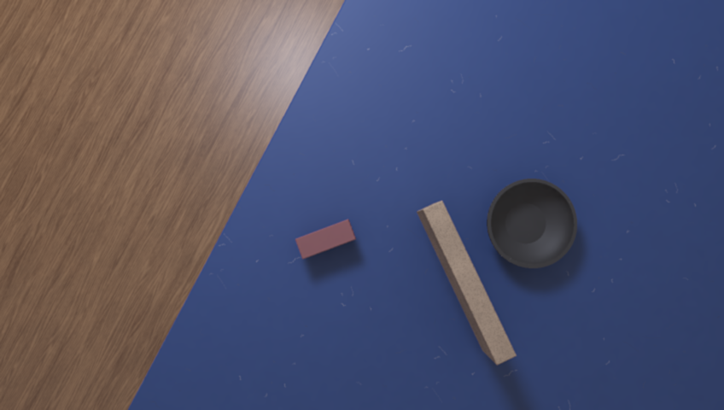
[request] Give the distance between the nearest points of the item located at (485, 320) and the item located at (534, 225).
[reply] 40mm
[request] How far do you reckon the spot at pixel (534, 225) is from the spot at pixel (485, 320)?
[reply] 152mm
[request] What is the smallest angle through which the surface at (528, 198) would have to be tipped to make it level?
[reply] 25°
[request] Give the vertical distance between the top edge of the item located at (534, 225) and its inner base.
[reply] 27mm
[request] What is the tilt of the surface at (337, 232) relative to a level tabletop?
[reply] 0°
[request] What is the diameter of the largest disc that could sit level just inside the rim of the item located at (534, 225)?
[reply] 101mm
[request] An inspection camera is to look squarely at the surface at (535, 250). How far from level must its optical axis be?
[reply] 61°
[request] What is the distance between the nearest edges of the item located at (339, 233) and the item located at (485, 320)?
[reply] 84mm
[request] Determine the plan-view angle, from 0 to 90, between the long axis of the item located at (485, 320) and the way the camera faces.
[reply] 25°
